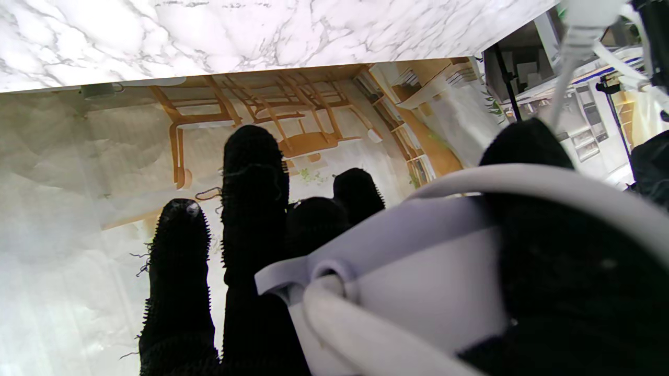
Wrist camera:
The spot at pixel (470, 80) — depth (centimeters)? Tell me briefly. The spot at pixel (470, 80) sits about 123.3 cm away.
I'd like the distance from the camera to the white power strip at (418, 277). I need it in centimeters. Tell me briefly. Roughly 6.7 cm.
How far away from the viewer does the spot at pixel (30, 62) sit (centimeters)? Tell me briefly. The spot at pixel (30, 62) sits about 29.0 cm away.
Please report the distance between the lens and the spot at pixel (399, 25). I need it in centimeters. Tell me briefly. It's about 47.7 cm away.
